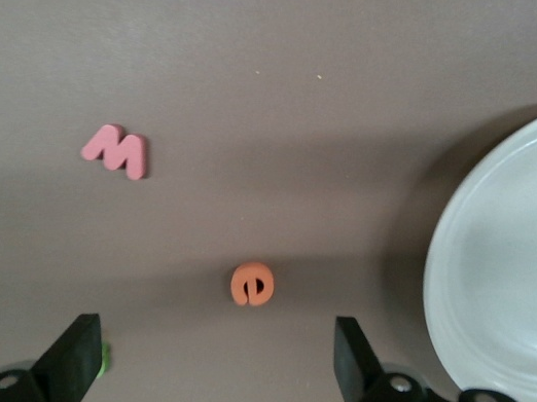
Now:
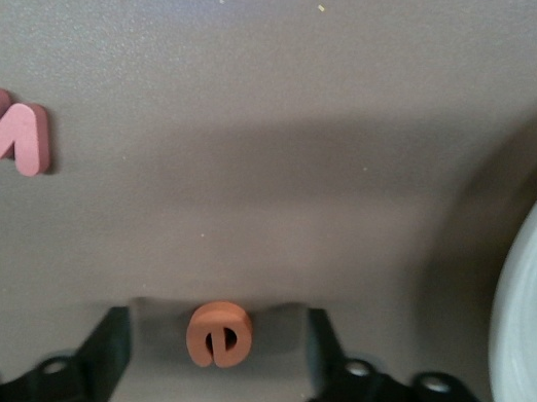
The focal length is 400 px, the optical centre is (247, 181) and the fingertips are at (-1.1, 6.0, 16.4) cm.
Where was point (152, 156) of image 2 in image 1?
[211, 167]
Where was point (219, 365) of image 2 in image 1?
[252, 303]
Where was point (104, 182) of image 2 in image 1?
[180, 183]
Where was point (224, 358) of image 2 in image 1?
[256, 299]
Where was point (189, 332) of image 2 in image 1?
[233, 282]
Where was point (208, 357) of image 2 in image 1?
[245, 298]
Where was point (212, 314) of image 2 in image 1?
[247, 270]
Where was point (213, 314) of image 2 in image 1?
[248, 269]
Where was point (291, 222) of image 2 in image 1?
[300, 209]
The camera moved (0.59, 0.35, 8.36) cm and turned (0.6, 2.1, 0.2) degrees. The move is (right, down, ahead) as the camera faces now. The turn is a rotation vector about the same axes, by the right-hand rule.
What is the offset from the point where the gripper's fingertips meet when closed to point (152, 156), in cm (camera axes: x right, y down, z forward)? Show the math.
Same point in image 1: (211, 167)
Lens distortion: small
Without the rotation = (211, 167) rotated by (-0.6, -2.1, -0.2) degrees = (196, 171)
Parallax in x = 196 - 152 = 44 px
Pixels from centre = 196 - 247 = -51 px
Depth = (focal length * move right - pixels from centre * move ahead) / parallax = (400 * 0.59 - (-51) * 8.36) / 44 = (236 - (-426.36)) / 44 = 662.36 / 44 = 15.1 cm
Right of the camera = (x - centre x) * depth / focal length = (152 - 247) * 15.1 / 400 = -3.6 cm
Down from the camera = (y - centre y) * depth / focal length = (156 - 181) * 15.1 / 400 = -0.9 cm
From the fingertips = (right, down, depth) - fingertips = (-3.6, -0.9, 15.1) - (-1.1, 6.0, 16.4) = (-2.5, -6.9, -1.3) cm
Is that point where the fingertips would close? no
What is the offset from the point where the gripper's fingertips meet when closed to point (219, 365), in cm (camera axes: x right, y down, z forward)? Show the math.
Same point in image 1: (252, 303)
Lens distortion: small
Without the rotation = (252, 303) rotated by (-0.6, -2.1, -0.2) degrees = (238, 308)
Parallax in y = 308 - 365 = -57 px
Pixels from centre = 308 - 181 = 127 px
Depth = (focal length * move down - pixels from centre * move ahead) / parallax = (400 * 0.35 - 127 * 8.36) / (-57) = (140 - 1061.72) / (-57) = -921.72 / (-57) = 16.2 cm
Right of the camera = (x - centre x) * depth / focal length = (219 - 247) * 16.2 / 400 = -1.1 cm
Down from the camera = (y - centre y) * depth / focal length = (365 - 181) * 16.2 / 400 = 7.5 cm
From the fingertips = (right, down, depth) - fingertips = (-1.1, 7.5, 16.2) - (-1.1, 6.0, 16.4) = (0.0, 1.5, -0.2) cm
Is that point where the fingertips would close? maybe
